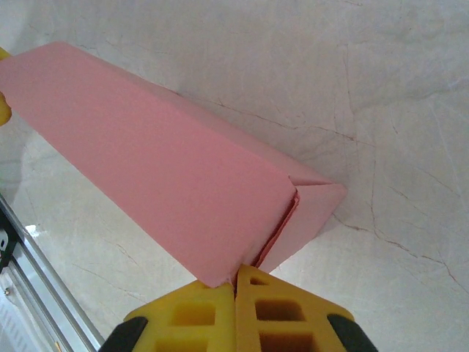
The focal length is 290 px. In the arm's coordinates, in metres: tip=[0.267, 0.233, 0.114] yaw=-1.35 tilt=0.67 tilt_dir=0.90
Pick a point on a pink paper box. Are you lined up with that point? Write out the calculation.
Pink paper box: pixel (220, 198)
Where the gripper would land if it went straight down: (264, 266)
Offset right in the image ≈ -0.002 m
Offset up in the image ≈ 0.028 m
Image right, in the arm's axes = (cos(yaw), sin(yaw)) = (cos(-1.35), sin(-1.35)) = (0.219, -0.976)
Image up, in the arm's axes = (-sin(yaw), cos(yaw)) = (0.976, 0.219)
Move = offset right · image right + offset up · image up = -0.002 · (0.219, -0.976) + 0.028 · (0.976, 0.219) = (0.027, 0.008) m
Goal = tip + move = (0.267, 0.233) + (0.027, 0.008) = (0.294, 0.241) m
Distance to move = √(0.027² + 0.008²) = 0.028 m
Lined up (within 0.02 m)? 0.028 ≥ 0.02, so no
